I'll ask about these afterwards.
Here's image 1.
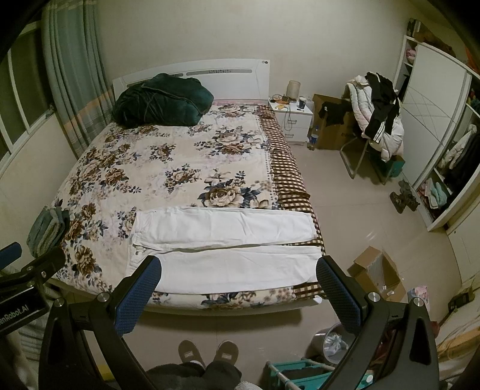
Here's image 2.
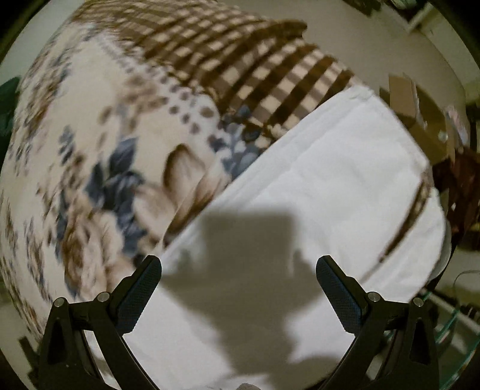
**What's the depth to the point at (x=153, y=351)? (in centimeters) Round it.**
Close to 11 cm.

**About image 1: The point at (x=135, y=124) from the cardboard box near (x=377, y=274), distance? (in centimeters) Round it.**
Straight line: 216 cm.

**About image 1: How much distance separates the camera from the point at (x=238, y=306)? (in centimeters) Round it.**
59 cm or so.

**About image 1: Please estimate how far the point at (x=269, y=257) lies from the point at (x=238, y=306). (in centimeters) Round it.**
roughly 22 cm

